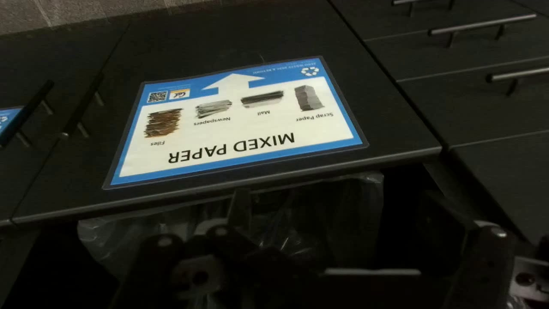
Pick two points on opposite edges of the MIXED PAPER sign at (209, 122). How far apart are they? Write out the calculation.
True span ≈ 28.1 cm
Edge pixels: (125, 136), (341, 101)
Span in pixels = √((341 − 125)² + (136 − 101)²) = 219 px
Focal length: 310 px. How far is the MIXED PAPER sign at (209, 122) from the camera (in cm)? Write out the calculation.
Depth = focal length × true span / span in pixels = 310 × 28.1 / 219 = 39.8 cm
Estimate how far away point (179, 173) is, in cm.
34.2
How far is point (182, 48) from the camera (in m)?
0.591
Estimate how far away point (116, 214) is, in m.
0.347
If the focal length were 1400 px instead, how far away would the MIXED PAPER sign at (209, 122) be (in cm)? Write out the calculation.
Depth = focal length × true span / span in pixels = 1400 × 28.1 / 219 = 179.6 cm
